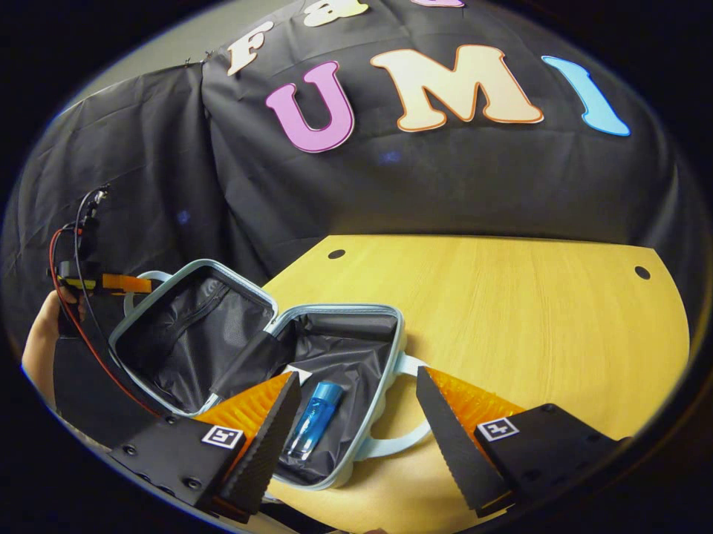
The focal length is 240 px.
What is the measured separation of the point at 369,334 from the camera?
365 mm

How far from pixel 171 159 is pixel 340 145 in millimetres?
687

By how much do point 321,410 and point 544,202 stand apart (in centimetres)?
69.9

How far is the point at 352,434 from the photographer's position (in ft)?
0.78

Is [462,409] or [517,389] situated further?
[517,389]

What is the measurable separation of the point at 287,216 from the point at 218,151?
47.5 centimetres

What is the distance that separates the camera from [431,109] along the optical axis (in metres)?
0.43

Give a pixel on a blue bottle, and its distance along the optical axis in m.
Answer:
(314, 411), 0.270 m

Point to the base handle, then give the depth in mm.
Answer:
(402, 443), 198 mm

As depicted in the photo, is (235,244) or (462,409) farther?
(235,244)

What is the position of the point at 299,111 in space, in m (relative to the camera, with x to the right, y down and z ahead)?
(-0.172, -0.542, 0.567)

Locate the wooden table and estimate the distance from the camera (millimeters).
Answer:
(511, 319), 331 millimeters

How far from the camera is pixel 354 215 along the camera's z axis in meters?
0.74

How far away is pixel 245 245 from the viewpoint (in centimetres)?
96.2

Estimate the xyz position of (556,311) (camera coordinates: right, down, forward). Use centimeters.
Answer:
(35.6, 8.7, 30.5)

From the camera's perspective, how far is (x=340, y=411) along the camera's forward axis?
28.4 centimetres

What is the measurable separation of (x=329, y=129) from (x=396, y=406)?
2.446 ft

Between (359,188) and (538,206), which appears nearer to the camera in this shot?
(538,206)

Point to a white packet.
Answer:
[302, 373]

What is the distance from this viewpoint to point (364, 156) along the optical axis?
60.0 cm

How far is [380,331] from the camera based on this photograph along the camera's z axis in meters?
0.35
